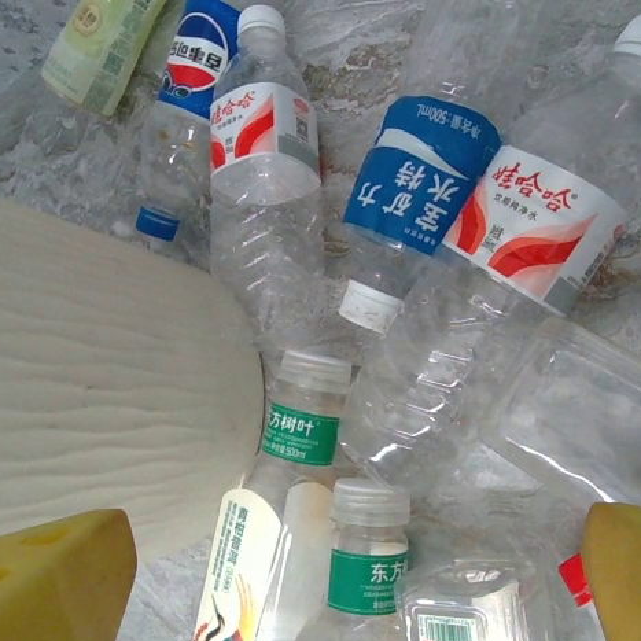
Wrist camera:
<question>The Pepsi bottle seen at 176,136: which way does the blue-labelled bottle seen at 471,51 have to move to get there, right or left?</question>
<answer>left</answer>
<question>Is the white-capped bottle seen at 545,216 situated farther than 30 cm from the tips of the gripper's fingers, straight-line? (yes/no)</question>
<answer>no</answer>
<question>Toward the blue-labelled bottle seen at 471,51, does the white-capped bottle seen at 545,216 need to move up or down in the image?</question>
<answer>up</answer>
